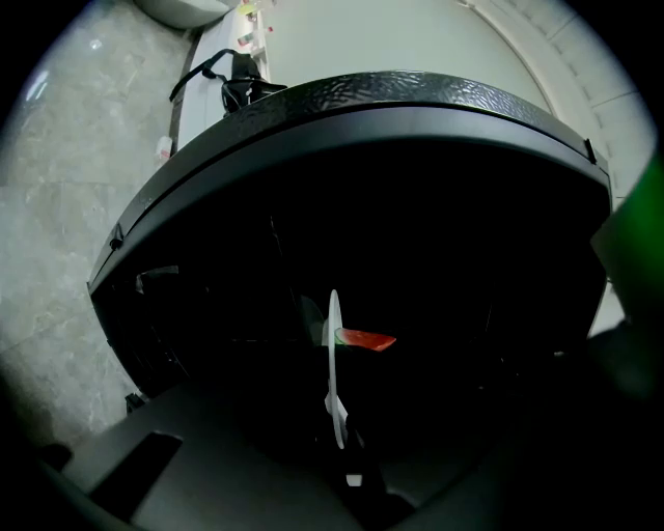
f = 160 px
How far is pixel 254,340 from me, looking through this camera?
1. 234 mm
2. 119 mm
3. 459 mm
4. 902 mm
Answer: 3
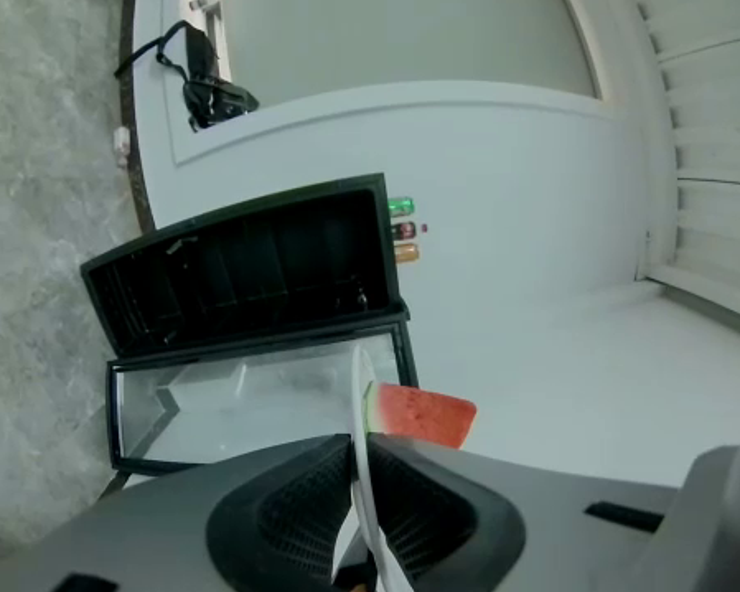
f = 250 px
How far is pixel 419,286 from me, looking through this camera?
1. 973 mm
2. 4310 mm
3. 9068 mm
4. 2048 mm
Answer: 1
